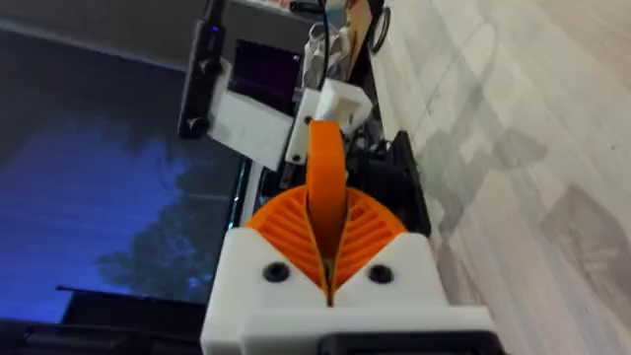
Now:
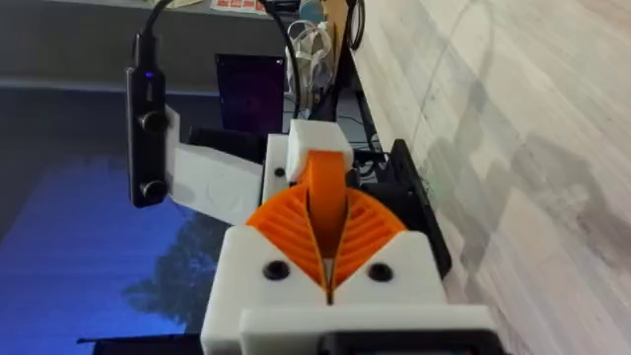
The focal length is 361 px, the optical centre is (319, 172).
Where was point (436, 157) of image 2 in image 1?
[432, 144]
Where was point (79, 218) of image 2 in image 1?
[70, 172]
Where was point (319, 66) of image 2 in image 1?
[335, 67]
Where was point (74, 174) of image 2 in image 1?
[72, 128]
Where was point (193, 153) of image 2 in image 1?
[237, 99]
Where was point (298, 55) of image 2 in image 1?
[316, 53]
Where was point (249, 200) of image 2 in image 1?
[278, 144]
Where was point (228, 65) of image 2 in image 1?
[246, 51]
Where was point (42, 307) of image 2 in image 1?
[18, 251]
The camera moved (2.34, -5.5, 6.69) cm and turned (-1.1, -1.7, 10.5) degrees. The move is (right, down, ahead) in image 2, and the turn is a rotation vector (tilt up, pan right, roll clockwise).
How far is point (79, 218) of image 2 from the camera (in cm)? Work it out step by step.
Match in image 1: (70, 172)
Lens distortion: small
Corrected for the turn = (70, 172) rotated by (1.1, 1.7, -10.5) degrees = (89, 209)
Shift in x = 89 - 79 = 10 px
Pixels from centre = 89 - 319 = -230 px
Depth = (focal length * move right - pixels from centre * move ahead) / shift = (361 * 2.34 - (-230) * 6.69) / 10 = (844.74 - (-1538.7)) / 10 = 2383.44 / 10 = 238.3 cm
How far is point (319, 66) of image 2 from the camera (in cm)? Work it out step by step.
Match in image 1: (335, 67)
Lens distortion: small
Corrected for the turn = (335, 67) rotated by (1.1, 1.7, -10.5) degrees = (326, 57)
Shift in y = 57 - 66 = -9 px, too small to triangulate
Depth by eye ~ 136.1 cm
